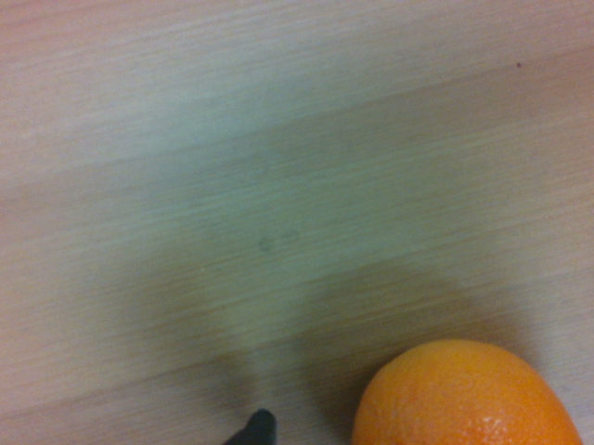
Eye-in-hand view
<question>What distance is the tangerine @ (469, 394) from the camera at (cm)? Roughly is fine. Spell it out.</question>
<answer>Eleven centimetres.</answer>
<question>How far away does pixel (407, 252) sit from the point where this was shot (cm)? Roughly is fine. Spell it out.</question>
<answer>Thirteen centimetres.</answer>
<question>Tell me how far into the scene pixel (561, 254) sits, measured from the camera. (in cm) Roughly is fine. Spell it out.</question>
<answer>Fourteen centimetres.</answer>
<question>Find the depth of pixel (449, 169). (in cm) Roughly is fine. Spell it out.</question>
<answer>Thirteen centimetres.</answer>
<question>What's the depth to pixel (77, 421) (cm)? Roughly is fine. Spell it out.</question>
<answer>Thirteen centimetres.</answer>
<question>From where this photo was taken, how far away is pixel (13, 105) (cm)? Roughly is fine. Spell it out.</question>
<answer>Twelve centimetres.</answer>
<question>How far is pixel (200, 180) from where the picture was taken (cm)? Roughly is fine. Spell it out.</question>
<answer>Thirteen centimetres.</answer>
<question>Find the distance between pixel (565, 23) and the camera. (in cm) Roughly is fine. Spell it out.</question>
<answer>Thirteen centimetres.</answer>
